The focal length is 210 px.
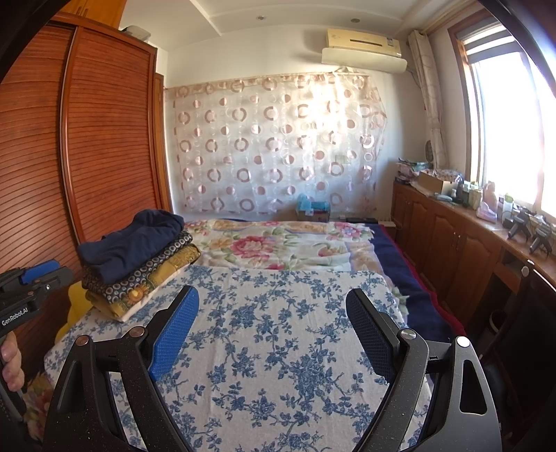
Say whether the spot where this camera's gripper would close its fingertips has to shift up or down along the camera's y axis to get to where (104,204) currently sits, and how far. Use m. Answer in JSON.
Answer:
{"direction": "up", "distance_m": 0.168}

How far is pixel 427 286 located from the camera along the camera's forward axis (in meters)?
1.33

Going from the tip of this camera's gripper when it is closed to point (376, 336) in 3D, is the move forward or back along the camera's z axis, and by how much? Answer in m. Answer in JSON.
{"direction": "back", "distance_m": 0.055}

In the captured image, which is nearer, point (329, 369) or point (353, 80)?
point (329, 369)

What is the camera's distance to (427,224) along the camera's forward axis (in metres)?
1.39

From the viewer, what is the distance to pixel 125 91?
0.82 meters

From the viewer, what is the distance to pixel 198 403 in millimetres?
208

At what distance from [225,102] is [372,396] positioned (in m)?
2.37

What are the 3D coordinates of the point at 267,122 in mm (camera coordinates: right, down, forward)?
(-46, -1066, 1935)

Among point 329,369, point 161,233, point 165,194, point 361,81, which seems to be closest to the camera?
point 329,369

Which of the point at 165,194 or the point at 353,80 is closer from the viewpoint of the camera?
the point at 353,80

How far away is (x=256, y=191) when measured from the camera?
7.232 feet

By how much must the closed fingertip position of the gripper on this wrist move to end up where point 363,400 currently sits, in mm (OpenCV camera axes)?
(122, 192, 71)

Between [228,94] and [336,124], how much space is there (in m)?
1.15

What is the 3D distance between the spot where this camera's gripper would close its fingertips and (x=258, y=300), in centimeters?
31.8

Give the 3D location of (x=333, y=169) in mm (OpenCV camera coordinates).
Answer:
(616, -609, 2030)

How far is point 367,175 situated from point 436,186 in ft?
2.58

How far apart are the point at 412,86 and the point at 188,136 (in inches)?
100.74

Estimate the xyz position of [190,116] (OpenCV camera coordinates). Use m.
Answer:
(-0.877, -1.227, 1.963)

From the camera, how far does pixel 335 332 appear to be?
32.9cm

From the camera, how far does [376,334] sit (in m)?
0.08

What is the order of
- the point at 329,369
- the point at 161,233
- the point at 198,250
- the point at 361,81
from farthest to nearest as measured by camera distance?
the point at 361,81, the point at 198,250, the point at 161,233, the point at 329,369

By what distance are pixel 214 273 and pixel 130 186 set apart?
928 millimetres

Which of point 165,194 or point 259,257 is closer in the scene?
point 259,257

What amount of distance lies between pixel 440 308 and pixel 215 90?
250.4cm

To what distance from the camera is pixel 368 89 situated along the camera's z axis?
1659 mm

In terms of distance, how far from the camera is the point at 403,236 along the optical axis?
1.84 m
